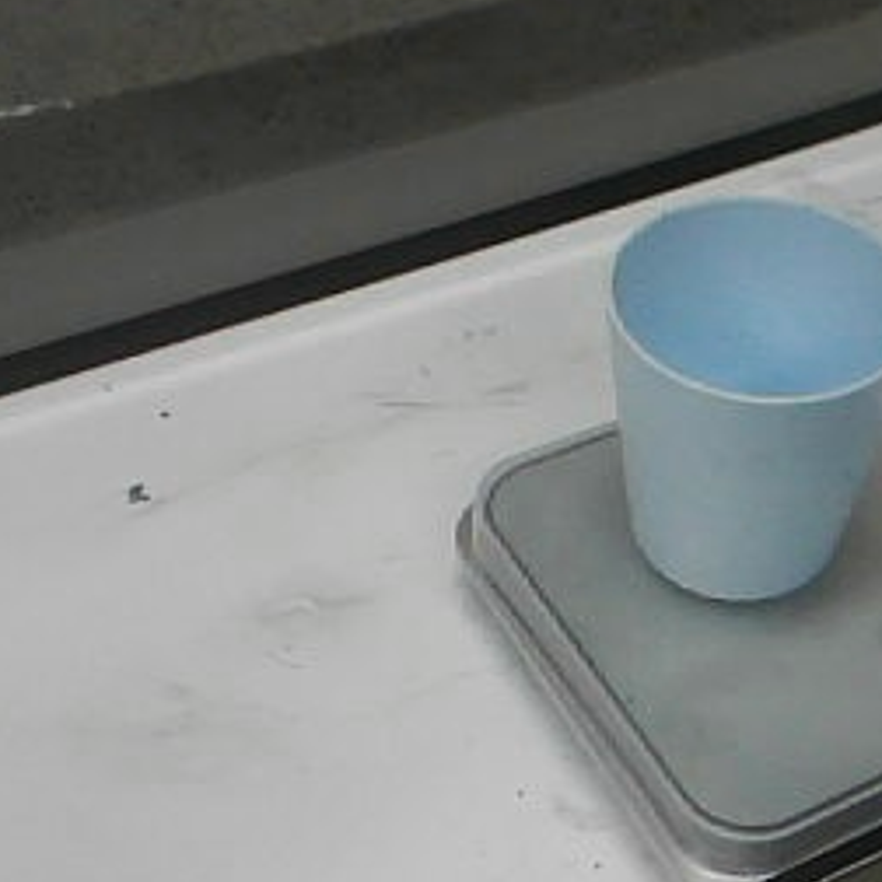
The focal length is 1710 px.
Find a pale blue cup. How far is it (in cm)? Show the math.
Position in the image: (764, 316)
Endpoints: (763, 201), (763, 596)
Size in pixels = 596 − 201 = 395 px
Real size ≈ 9.9 cm
Distance = focal length × real size / size in pixels = 1710 × 9.9 / 395 = 42.9 cm
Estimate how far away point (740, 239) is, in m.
0.431
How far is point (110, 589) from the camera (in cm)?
49.5
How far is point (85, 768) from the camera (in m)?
0.455
